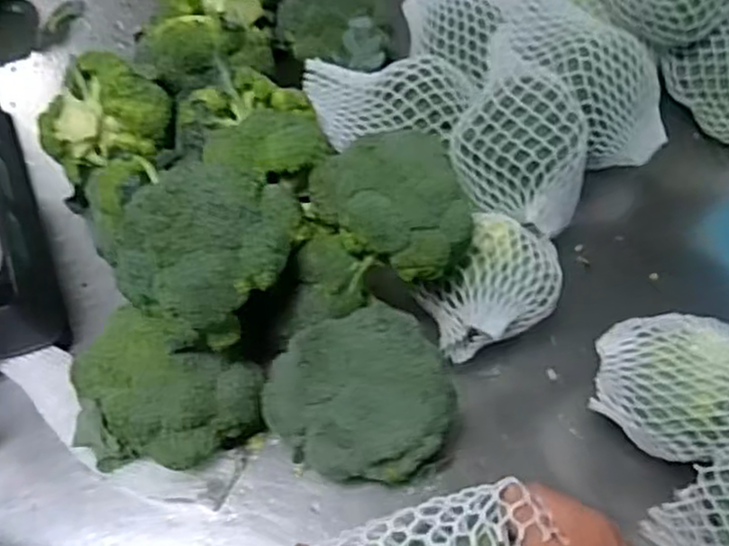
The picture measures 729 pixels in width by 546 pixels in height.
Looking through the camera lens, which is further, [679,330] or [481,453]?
[481,453]

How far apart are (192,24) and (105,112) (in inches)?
4.61

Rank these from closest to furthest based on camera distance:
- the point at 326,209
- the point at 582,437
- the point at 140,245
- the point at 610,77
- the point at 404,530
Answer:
the point at 404,530 < the point at 140,245 < the point at 326,209 < the point at 582,437 < the point at 610,77

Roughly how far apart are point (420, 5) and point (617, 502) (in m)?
0.510

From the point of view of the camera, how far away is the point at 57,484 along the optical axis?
1.828 feet

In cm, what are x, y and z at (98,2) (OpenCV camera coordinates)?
(-29.9, -30.3, 83.7)

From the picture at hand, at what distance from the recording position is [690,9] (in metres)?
0.677

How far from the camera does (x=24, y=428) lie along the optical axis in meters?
0.590

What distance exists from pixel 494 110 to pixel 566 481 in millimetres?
314

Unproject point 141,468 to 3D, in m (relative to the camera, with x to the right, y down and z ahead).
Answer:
(-0.174, 0.153, 0.550)

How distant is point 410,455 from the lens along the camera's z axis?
1.667 feet

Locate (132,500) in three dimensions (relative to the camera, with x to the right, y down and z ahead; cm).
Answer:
(-17.9, 17.6, 54.3)

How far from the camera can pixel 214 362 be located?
518mm

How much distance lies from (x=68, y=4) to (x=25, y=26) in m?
0.057

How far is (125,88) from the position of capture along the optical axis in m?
0.630

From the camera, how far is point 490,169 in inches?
23.44

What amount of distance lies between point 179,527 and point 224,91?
36.1cm

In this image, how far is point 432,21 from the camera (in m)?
0.730

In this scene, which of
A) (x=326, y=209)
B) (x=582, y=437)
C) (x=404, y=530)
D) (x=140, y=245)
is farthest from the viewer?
(x=582, y=437)

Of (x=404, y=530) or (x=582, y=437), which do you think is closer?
(x=404, y=530)

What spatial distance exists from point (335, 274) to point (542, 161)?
0.197m

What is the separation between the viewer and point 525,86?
596 mm

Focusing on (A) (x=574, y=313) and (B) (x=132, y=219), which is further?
(A) (x=574, y=313)
